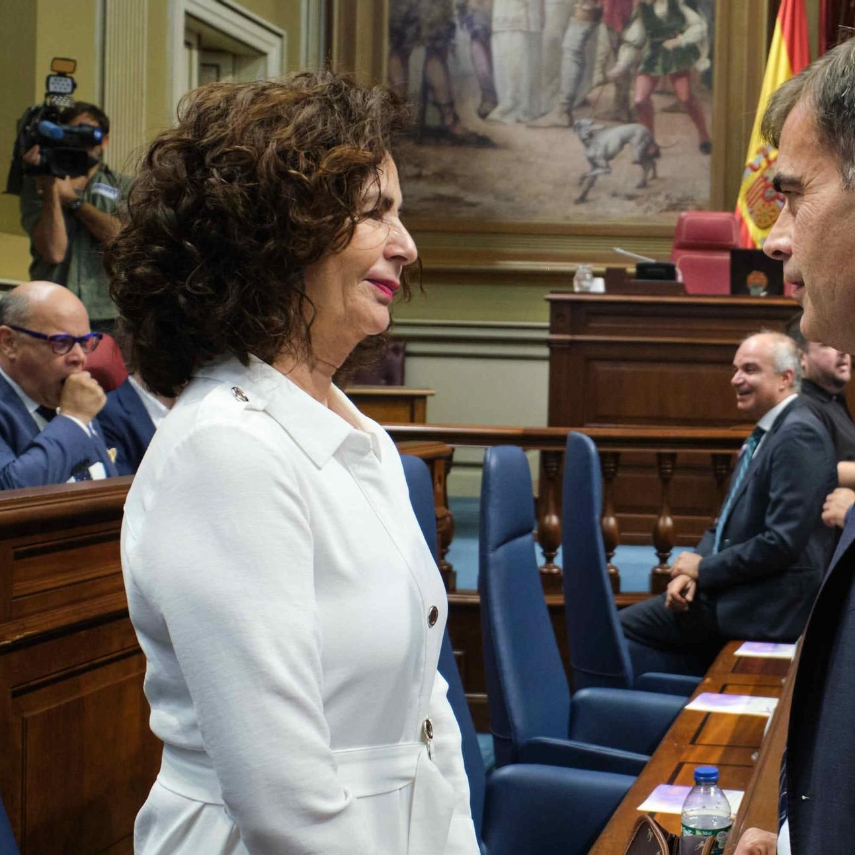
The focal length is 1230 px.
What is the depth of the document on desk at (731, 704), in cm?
255.3
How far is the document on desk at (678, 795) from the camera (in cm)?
190.3
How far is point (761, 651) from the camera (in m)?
3.344
